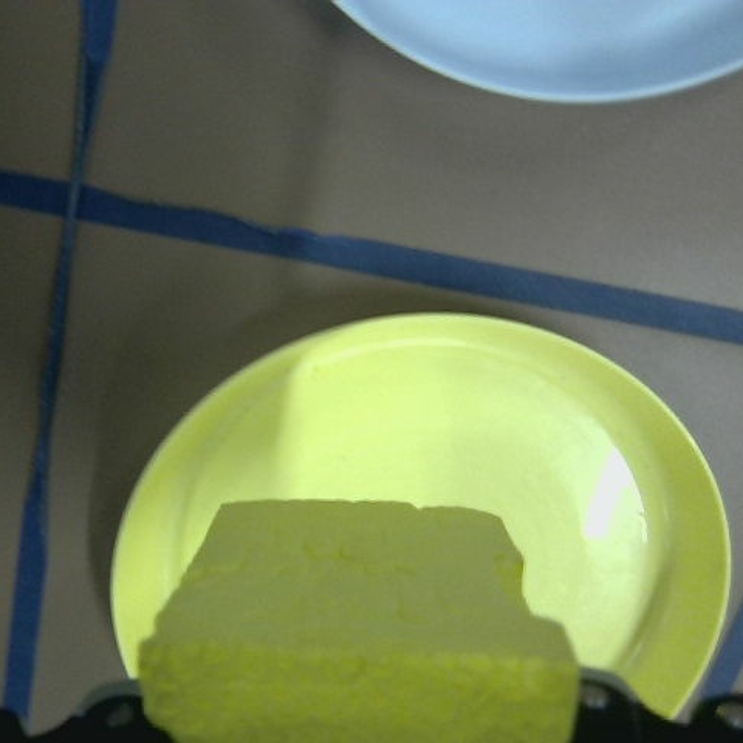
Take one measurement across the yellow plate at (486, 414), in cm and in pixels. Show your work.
Actual size ≈ 18.2 cm
Edge pixels: (140, 481), (725, 527)
Size in pixels = √((725 - 140)² + (527 - 481)²) = 587 px
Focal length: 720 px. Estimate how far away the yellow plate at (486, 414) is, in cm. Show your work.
Depth = focal length × actual size / size in pixels = 720 × 18.2 / 587 = 22.3 cm
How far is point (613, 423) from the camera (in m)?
0.223
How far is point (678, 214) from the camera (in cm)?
20.9
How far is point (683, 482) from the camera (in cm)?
22.4
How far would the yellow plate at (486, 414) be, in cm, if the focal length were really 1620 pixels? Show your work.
Depth = focal length × actual size / size in pixels = 1620 × 18.2 / 587 = 50.2 cm
